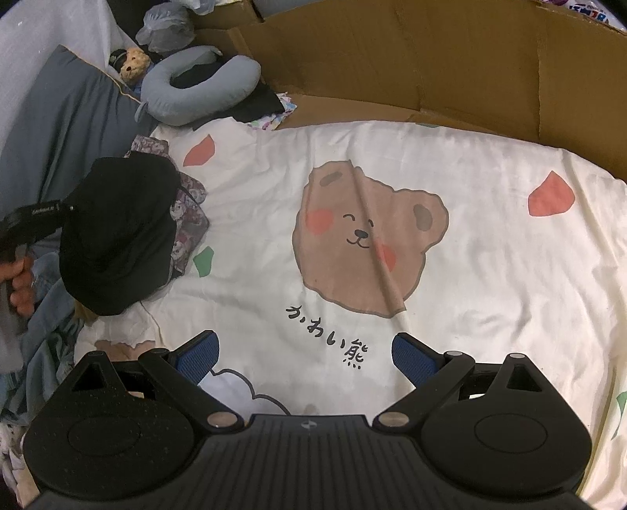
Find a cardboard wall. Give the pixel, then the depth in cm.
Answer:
[431, 63], 33.3 cm

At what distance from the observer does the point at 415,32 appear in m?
0.301

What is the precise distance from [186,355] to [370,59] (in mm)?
520

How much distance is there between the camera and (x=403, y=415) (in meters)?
0.060

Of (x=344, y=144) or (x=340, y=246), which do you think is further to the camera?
(x=344, y=144)

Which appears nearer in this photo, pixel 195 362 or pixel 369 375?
pixel 195 362

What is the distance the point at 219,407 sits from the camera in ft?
0.206

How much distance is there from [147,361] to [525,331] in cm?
27.6

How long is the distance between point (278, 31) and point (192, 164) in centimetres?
33.7

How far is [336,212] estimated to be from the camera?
35.8 cm

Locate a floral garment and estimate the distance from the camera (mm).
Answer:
(188, 220), 442 mm

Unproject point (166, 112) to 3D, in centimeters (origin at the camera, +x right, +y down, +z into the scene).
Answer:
(-31.7, -33.8, 51.2)

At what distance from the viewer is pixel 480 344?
8.70 inches

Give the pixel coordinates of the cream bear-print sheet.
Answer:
[490, 275]

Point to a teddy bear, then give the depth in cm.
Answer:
[133, 65], 52.2 cm

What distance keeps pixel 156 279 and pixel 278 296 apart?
0.214 metres

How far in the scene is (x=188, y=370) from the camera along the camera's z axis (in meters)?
0.099

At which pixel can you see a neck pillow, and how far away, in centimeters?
(196, 94), 50.2 centimeters

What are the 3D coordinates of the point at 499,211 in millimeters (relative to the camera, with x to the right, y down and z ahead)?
(208, -63, 272)

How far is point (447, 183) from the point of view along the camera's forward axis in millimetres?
317

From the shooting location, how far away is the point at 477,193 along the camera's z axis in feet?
0.965

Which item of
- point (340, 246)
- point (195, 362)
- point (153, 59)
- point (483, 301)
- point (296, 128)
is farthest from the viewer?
point (153, 59)
